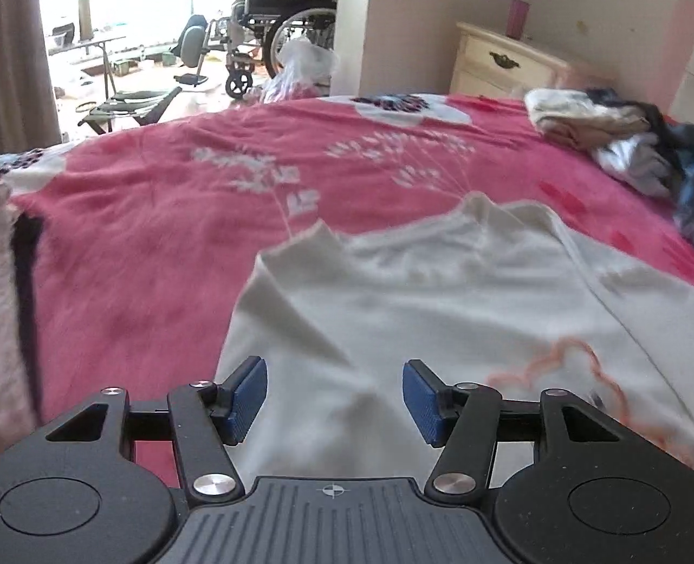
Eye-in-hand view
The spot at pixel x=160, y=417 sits 8.8 cm from the camera.
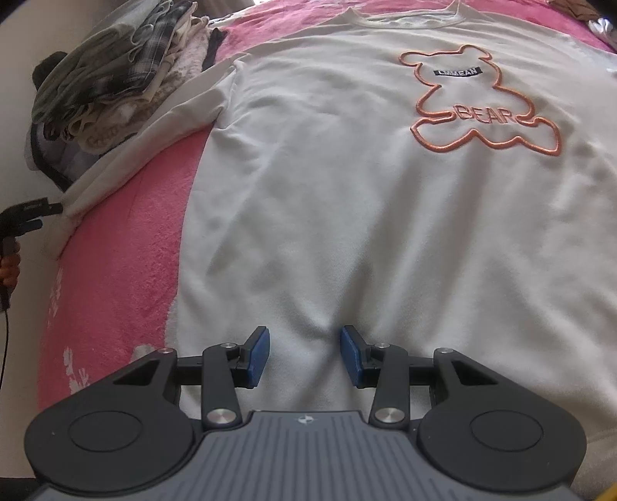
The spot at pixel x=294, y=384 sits 14.4 cm from the camera.
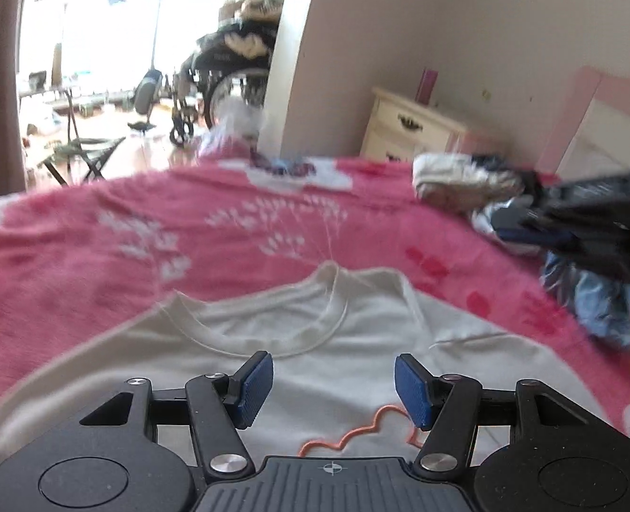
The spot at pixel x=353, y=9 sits 130.3 cm from the camera.
